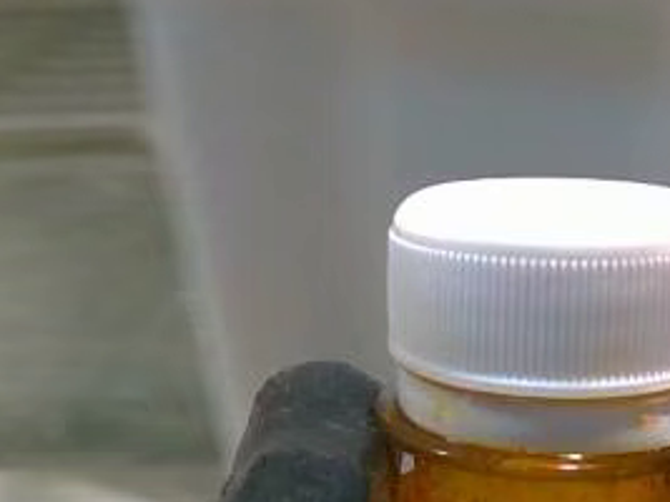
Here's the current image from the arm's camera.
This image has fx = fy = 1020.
Which sits further from the lens, point (480, 437) or point (668, 28)?
point (668, 28)
Estimate the true distance between point (668, 28) and point (558, 395). (Unit: centimeters)
21.2
i need the depth for point (558, 395)
(Unit: centimeters)
7.2
Checking: how far is point (440, 219) from point (457, 390) in centimeters?
1.3
Work out how far point (480, 437) is from point (367, 450). (Unit: centimeters)
0.9
If I'm looking through this camera, how far away is point (475, 468) in centimeters?
7.7
